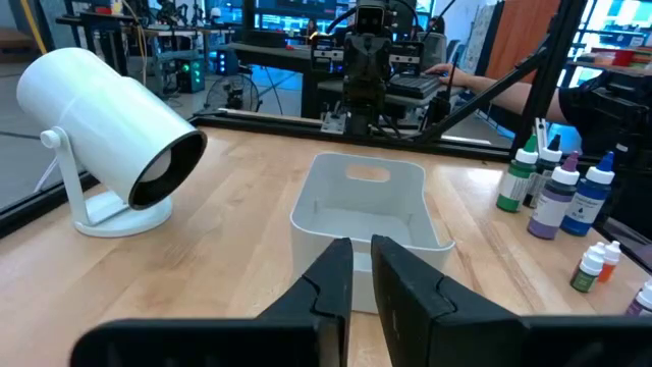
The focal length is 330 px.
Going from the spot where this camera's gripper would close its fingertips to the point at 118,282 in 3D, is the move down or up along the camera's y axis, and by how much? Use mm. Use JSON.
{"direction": "down", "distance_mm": 70}

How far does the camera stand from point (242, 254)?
360 mm

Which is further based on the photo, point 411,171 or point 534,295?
point 411,171

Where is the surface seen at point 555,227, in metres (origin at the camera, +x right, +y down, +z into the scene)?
(0.305, 0.054, 0.439)

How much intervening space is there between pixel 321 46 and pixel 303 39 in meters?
0.761

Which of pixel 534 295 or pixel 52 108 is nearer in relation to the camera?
pixel 52 108

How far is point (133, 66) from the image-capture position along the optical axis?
3.732 metres

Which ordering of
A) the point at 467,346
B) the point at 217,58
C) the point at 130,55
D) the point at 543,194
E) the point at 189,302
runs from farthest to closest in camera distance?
the point at 217,58 > the point at 130,55 > the point at 543,194 > the point at 189,302 > the point at 467,346

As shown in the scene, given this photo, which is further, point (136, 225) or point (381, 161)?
point (381, 161)

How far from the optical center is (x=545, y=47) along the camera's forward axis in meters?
0.654

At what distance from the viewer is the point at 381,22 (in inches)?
21.02

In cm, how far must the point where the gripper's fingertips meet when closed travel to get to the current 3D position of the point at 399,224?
34.2

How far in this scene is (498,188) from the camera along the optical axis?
596 millimetres

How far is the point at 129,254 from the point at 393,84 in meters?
0.878

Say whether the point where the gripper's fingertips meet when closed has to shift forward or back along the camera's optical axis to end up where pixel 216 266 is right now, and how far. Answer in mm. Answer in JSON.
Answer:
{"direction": "forward", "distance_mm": 229}

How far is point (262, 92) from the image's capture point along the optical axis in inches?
139.02

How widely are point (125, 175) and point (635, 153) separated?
95.9 centimetres

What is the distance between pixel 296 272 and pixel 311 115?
3.077 ft

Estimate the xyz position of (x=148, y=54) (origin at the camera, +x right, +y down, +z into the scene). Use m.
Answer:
(-2.052, -1.511, 3.724)

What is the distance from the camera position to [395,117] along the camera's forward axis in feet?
3.324

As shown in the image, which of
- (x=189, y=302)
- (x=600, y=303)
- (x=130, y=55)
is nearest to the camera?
(x=189, y=302)

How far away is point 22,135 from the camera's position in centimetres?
257.8

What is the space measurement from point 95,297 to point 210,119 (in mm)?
542

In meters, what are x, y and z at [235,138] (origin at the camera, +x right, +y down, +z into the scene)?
(-0.198, -0.105, 0.704)

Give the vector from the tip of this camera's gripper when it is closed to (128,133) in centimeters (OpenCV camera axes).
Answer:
(-20.2, -7.1, 20.6)

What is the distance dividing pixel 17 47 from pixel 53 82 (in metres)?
6.240

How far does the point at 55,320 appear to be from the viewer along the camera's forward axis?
26.2 cm
